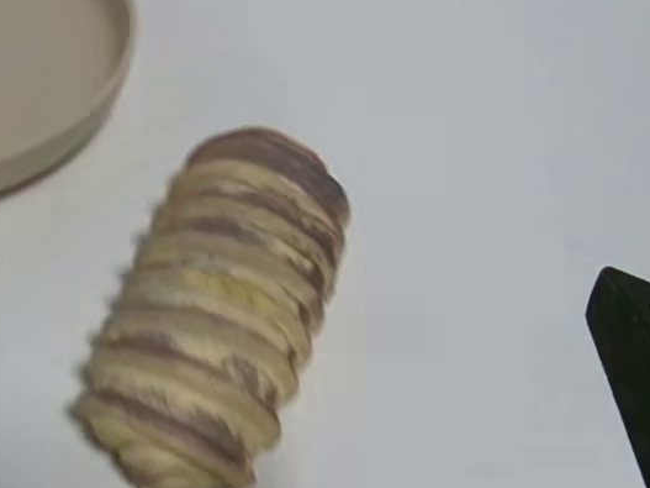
Query: need distance the loaf near (213, 313) to the spot at (448, 108)
Reply in plain English.
Result: About 22.6 centimetres apart.
Query: How far back from the lens is the spot at (448, 108)? Reply in plain English.
Result: Estimated at 42.9 centimetres.
Query: Which sits in front relative to the camera, the loaf near (213, 313) or the spot at (466, 197)? Reply in plain English.
Result: The loaf near (213, 313).
Query: From where this photo was taken, how far away is the spot at (93, 222)? Reply in plain English.
Result: Roughly 31.1 centimetres from the viewpoint.
Query: How far do you reckon the spot at (9, 241) is from the spot at (93, 222)? Reply in plain English.
Result: The distance is about 3.4 centimetres.
Query: In this photo, does the spot at (9, 241) lie less than 70 centimetres from the point the shot was taken from?
Result: Yes.
Query: If I'm looking through this camera, how far away is the spot at (265, 84)? Reply in plain English.
Result: It's 40.0 centimetres away.
